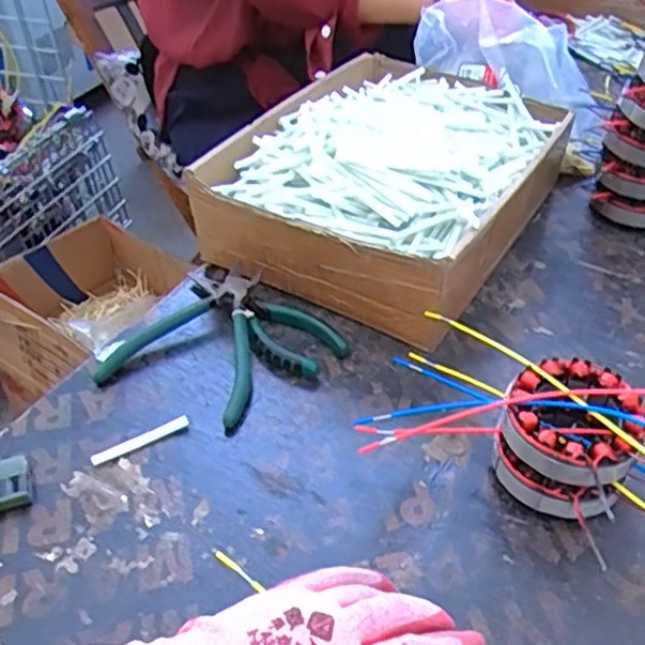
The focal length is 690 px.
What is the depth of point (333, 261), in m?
0.591
